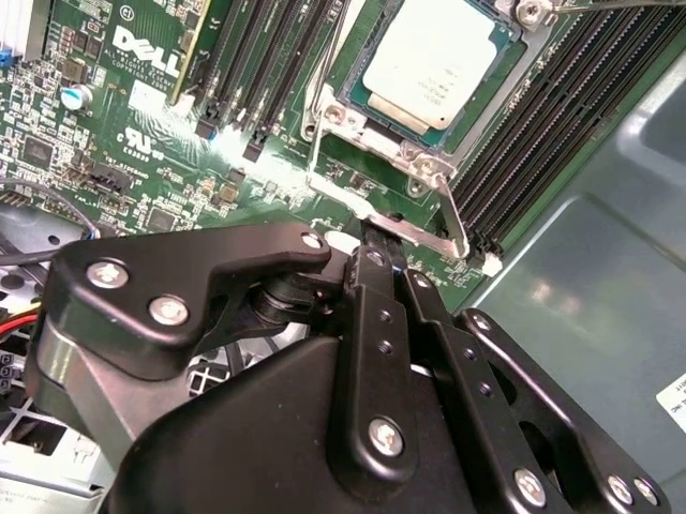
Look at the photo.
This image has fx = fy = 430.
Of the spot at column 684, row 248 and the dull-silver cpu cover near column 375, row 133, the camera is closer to the spot at column 684, row 248.
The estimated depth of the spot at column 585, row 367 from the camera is 6.2 in.
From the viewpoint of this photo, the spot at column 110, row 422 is 2.5 in away.
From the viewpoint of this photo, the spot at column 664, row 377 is 5.2 in away.
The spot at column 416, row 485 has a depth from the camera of 2.6 in.
